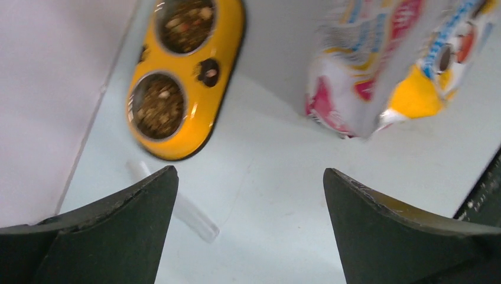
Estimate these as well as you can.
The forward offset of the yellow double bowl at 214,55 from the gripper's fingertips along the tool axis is thirteen inches.
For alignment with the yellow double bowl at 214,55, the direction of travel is left.
